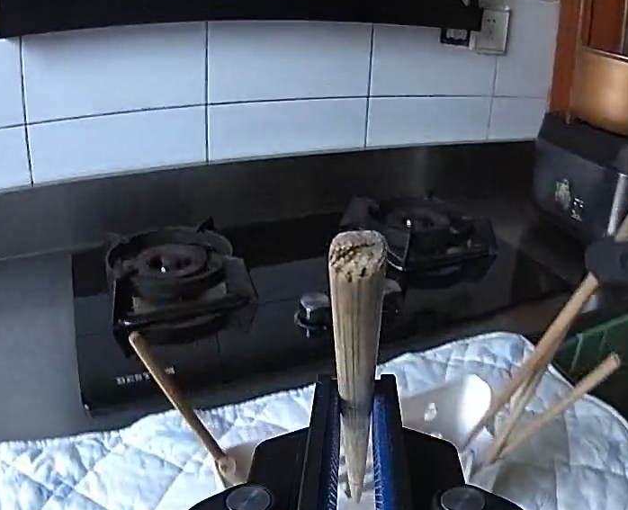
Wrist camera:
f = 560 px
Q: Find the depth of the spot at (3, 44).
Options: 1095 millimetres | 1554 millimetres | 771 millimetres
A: 771 millimetres
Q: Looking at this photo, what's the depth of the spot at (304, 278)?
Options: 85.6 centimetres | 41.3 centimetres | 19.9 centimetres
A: 85.6 centimetres
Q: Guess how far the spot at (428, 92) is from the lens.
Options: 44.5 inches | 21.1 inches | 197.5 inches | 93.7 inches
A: 44.5 inches
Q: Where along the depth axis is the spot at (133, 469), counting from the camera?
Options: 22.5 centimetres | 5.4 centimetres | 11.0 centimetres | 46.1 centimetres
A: 46.1 centimetres
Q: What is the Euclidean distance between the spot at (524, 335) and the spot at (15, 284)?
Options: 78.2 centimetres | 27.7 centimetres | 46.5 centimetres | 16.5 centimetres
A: 78.2 centimetres
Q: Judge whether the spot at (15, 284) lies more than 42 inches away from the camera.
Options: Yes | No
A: No
